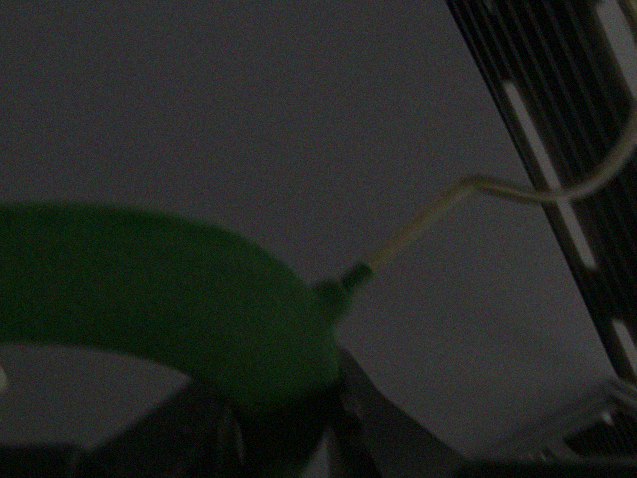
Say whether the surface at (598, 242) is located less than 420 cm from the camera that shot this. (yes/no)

yes

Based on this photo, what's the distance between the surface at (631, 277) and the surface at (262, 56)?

281 cm

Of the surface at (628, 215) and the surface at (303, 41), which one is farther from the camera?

the surface at (628, 215)

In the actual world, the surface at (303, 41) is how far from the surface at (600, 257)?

287 cm

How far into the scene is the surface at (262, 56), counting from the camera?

82 cm

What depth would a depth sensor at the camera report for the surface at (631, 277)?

303 cm

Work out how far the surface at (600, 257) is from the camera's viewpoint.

321 cm

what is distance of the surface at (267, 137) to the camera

83 cm

